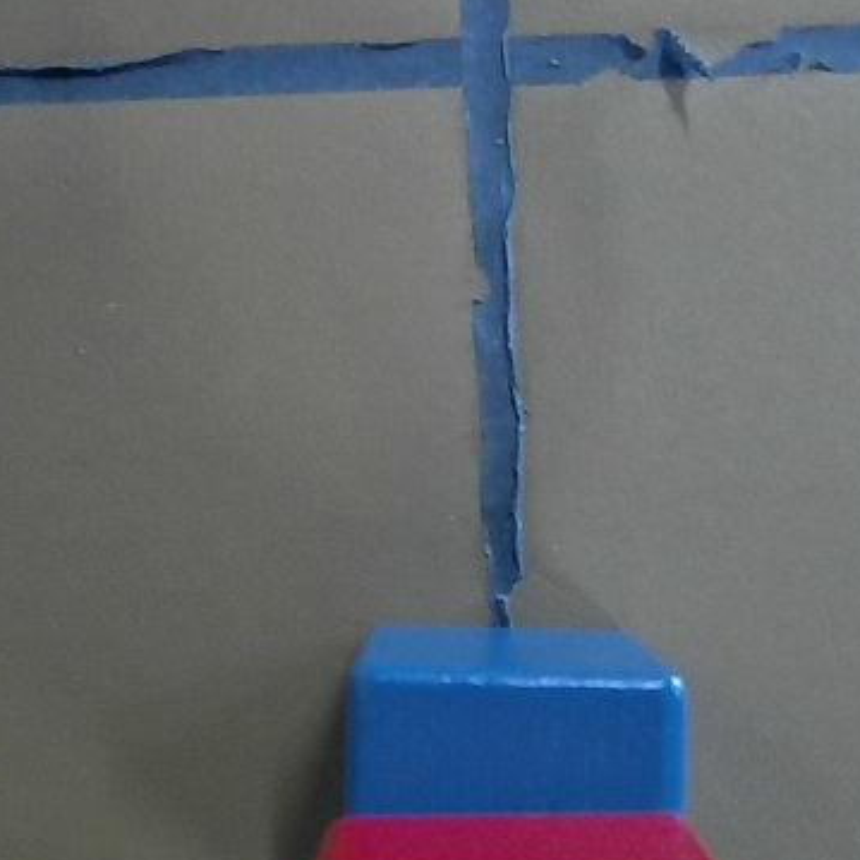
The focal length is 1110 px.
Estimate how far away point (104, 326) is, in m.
0.219
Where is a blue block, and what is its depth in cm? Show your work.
Location: (470, 719)
Opposite edges: (350, 719), (686, 719)
Size in the image = 686 - 350 = 336 px
True size ≈ 5.3 cm
Depth = focal length · true size / size in the image = 1110 · 5.3 / 336 = 17.5 cm
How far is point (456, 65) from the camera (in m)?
0.223
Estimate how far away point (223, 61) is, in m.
0.223
